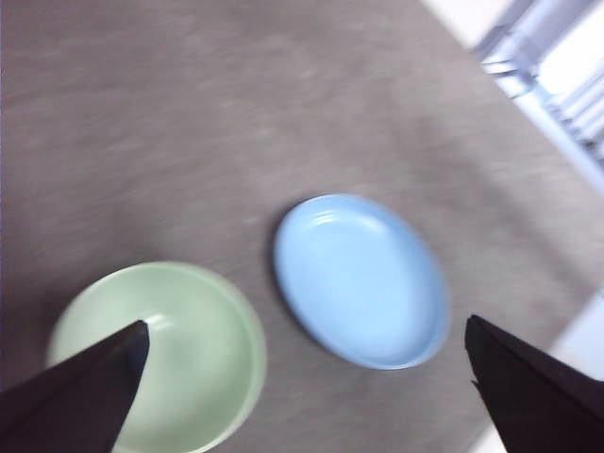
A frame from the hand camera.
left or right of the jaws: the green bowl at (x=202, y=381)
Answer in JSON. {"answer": "left"}
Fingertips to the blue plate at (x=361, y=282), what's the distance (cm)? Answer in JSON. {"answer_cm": 35.4}
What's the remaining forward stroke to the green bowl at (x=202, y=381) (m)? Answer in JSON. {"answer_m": 0.173}
